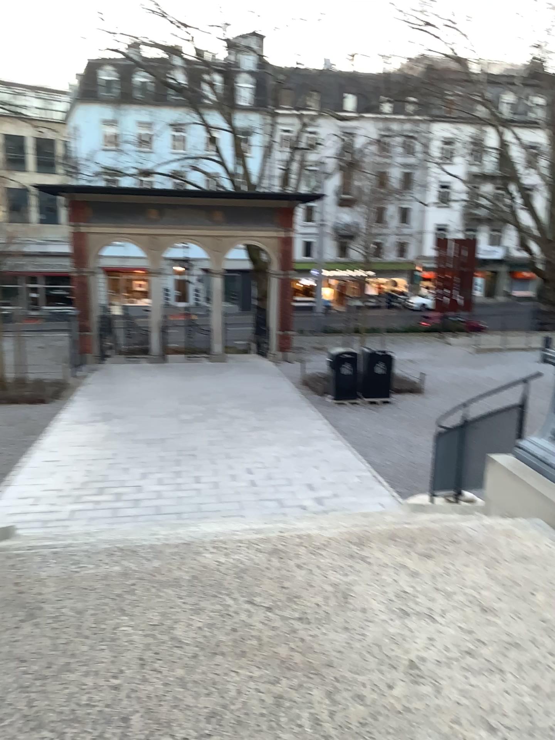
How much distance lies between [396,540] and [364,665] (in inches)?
42.2

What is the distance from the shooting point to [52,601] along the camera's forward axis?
8.97 feet

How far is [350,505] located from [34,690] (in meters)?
2.34

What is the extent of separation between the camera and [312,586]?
289 cm

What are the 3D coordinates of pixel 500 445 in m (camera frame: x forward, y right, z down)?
(4.53, 1.65, 0.62)

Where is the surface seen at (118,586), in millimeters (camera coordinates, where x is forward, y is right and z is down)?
(2852, -733, 1045)

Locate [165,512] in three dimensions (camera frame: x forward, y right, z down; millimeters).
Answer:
(3727, -677, 909)

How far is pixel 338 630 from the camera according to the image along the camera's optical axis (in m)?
2.56

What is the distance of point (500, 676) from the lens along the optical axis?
7.53ft

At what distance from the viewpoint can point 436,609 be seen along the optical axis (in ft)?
8.92

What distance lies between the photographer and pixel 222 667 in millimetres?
2318

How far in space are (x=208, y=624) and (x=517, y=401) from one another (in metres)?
3.09

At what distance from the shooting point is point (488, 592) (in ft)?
9.42

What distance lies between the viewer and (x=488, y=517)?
3.72 meters

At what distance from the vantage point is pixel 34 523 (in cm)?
355

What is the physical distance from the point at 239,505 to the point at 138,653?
5.13 ft
